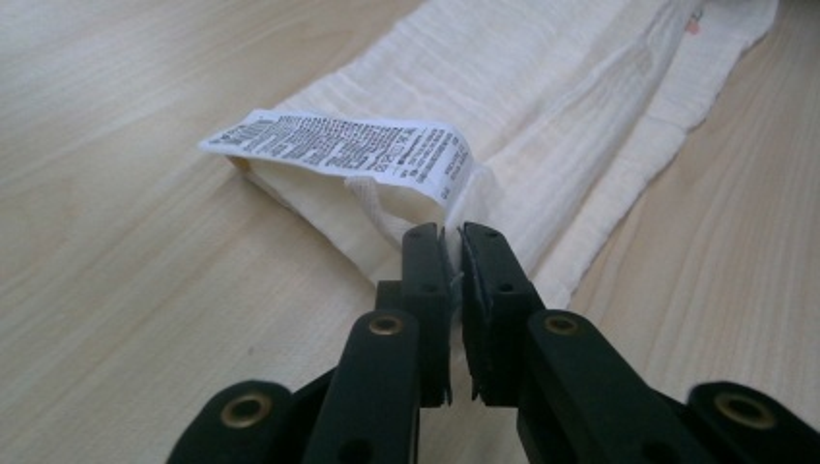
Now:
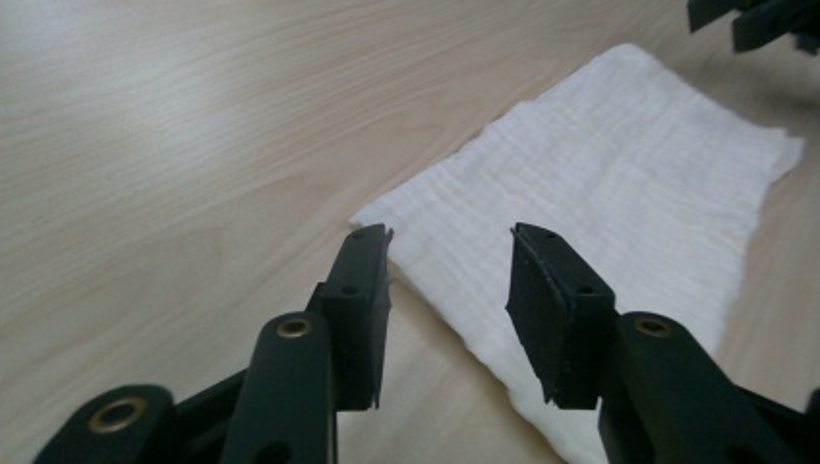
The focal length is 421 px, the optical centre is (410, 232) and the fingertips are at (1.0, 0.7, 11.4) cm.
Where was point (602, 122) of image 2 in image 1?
[538, 2]
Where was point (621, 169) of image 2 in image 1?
[562, 53]
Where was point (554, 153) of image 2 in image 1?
[478, 42]
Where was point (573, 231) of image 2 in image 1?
[502, 131]
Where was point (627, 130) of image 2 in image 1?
[570, 8]
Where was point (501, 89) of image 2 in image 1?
out of view
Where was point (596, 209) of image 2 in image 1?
[529, 100]
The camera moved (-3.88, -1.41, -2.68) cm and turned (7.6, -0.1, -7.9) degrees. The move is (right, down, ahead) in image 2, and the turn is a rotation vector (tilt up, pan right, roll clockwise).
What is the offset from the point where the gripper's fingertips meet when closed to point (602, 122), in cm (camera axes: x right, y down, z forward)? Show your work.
In image 1: (538, 2)
Lens distortion: small
Corrected for the turn = (538, 2) rotated by (-7.6, 0.1, 7.9) degrees = (556, 88)
Parallax in x = 556 − 602 = -46 px
Pixels from centre = 556 − 410 = 146 px
Depth = (focal length × move right − pixels from centre × move ahead) ÷ parallax = (421 × (-3.88) − 146 × (-2.68)) ÷ (-46) = (-1633.48 − (-391.28)) ÷ (-46) = -1242.2 ÷ (-46) = 27.0 cm
Right of the camera = (x − centre x) × depth ÷ focal length = (602 − 410) × 27.0 ÷ 421 = 12.3 cm
Down from the camera = (y − centre y) × depth ÷ focal length = (122 − 232) × 27.0 ÷ 421 = -7.1 cm
Offset = (right, down, depth) − fingertips = (12.3, -7.1, 27.0) − (1.0, 0.7, 11.4) = (11.3, -7.8, 15.6) cm
Would the fingertips close on that exact spot? no
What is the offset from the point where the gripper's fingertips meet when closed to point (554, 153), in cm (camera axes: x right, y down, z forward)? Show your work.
In image 1: (478, 42)
Lens distortion: small
Corrected for the turn = (478, 42) rotated by (-7.6, 0.1, 7.9) degrees = (496, 116)
Parallax in x = 496 − 554 = -58 px
Pixels from centre = 496 − 410 = 86 px
Depth = (focal length × move right − pixels from centre × move ahead) ÷ parallax = (421 × (-3.88) − 86 × (-2.68)) ÷ (-58) = (-1633.48 − (-230.48)) ÷ (-58) = -1403 ÷ (-58) = 24.2 cm
Right of the camera = (x − centre x) × depth ÷ focal length = (554 − 410) × 24.2 ÷ 421 = 8.3 cm
Down from the camera = (y − centre y) × depth ÷ focal length = (153 − 232) × 24.2 ÷ 421 = -4.5 cm
Offset = (right, down, depth) − fingertips = (8.3, -4.5, 24.2) − (1.0, 0.7, 11.4) = (7.3, -5.2, 12.8) cm
Would the fingertips close on that exact spot? no
